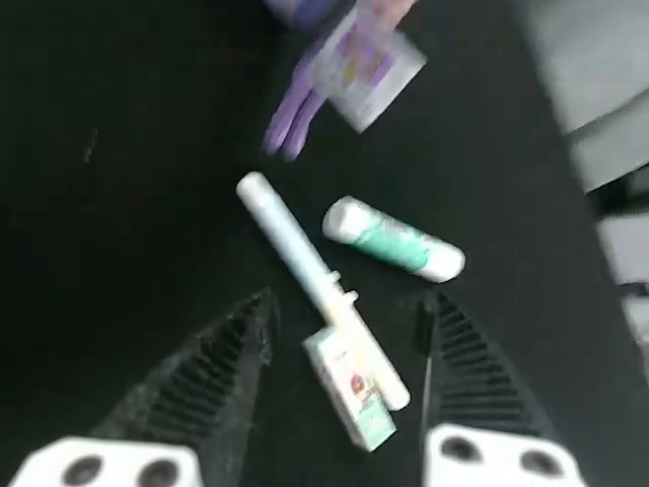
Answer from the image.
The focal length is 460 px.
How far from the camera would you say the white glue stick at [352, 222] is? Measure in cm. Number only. 23.5
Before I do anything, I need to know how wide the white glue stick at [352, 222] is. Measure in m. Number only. 0.024
